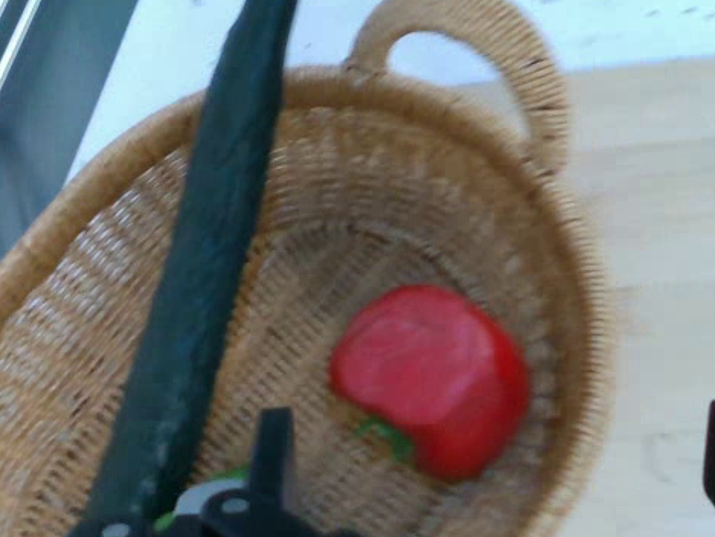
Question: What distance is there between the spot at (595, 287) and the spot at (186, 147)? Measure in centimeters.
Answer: ~20 centimeters

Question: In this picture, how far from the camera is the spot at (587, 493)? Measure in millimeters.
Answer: ~407 millimeters

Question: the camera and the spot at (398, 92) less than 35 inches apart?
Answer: yes

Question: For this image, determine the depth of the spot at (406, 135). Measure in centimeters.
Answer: ~43 centimeters

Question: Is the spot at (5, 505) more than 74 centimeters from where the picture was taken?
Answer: no

